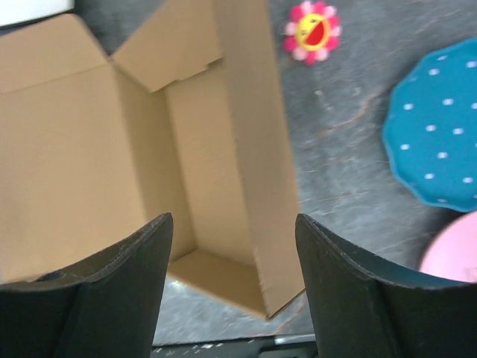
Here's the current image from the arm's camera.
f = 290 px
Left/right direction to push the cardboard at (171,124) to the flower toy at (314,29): right.
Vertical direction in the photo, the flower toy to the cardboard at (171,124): down.
